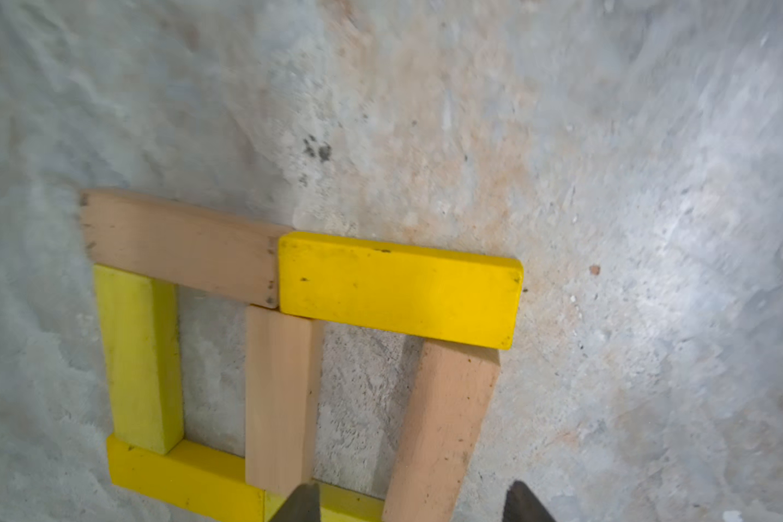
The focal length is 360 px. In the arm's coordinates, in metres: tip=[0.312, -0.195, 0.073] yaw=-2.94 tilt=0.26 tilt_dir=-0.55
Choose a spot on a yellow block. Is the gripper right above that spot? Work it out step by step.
Yellow block: pixel (440, 294)
Where the gripper would land: (437, 390)
Gap right in the picture ≈ 0.000 m
Gap up in the picture ≈ 0.037 m
Picture right, in the arm's axes = (cos(yaw), sin(yaw)) = (cos(-2.94), sin(-2.94)) = (-0.980, -0.200)
Picture up, in the arm's axes = (-sin(yaw), cos(yaw)) = (0.200, -0.980)
Move = gap right × picture right + gap up × picture up = 0.000 × (-0.980, -0.200) + 0.037 × (0.200, -0.980) = (0.007, -0.036) m
Target = tip + move = (0.312, -0.195) + (0.007, -0.036) = (0.319, -0.231) m
Distance to move = √(0.007² + (-0.036)²) = 0.037 m
Lined up (within 0.02 m)? 0.037 ≥ 0.02, so no
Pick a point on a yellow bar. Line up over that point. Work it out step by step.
Yellow bar: pixel (193, 477)
Where the gripper would land: (437, 390)
Gap right in the picture ≈ -0.120 m
Gap up in the picture ≈ -0.058 m
Picture right, in the arm's axes = (cos(yaw), sin(yaw)) = (cos(-2.94), sin(-2.94)) = (-0.980, -0.200)
Picture up, in the arm's axes = (-sin(yaw), cos(yaw)) = (0.200, -0.980)
Move = gap right × picture right + gap up × picture up = -0.120 × (-0.980, -0.200) + (-0.058) × (0.200, -0.980) = (0.106, 0.081) m
Target = tip + move = (0.312, -0.195) + (0.106, 0.081) = (0.418, -0.114) m
Distance to move = √(0.106² + 0.081²) = 0.133 m
Lined up before the move (within 0.02 m)? 0.133 ≥ 0.02, so no
